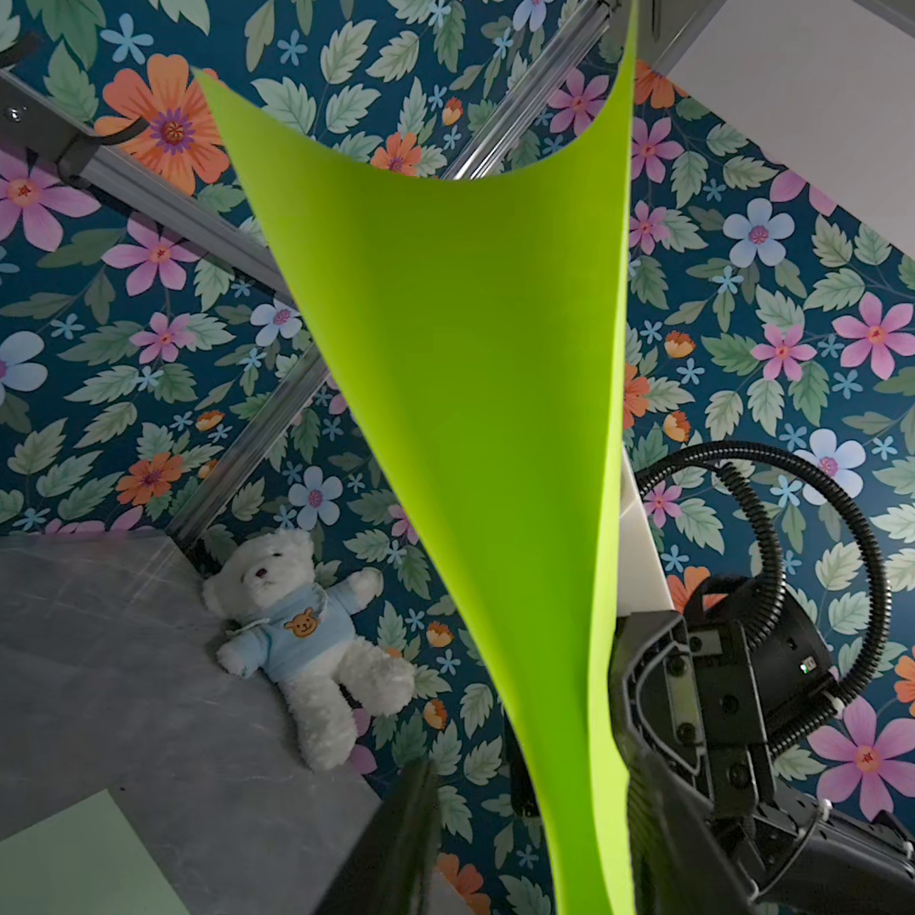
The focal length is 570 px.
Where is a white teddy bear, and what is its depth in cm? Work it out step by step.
Pixel: (299, 640)
Edge pixels: (238, 547), (384, 714)
Size in the image = sqrt((384 - 238)^2 + (714 - 547)^2) = 222 px
Physical size ≈ 29.4 cm
Distance from the camera = focal length * physical size / size in the image = 570 * 29.4 / 222 = 75.5 cm
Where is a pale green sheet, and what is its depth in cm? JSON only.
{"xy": [61, 895], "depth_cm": 43.1}
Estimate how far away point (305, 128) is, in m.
0.59
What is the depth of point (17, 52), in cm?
37.2
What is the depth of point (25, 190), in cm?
44.7
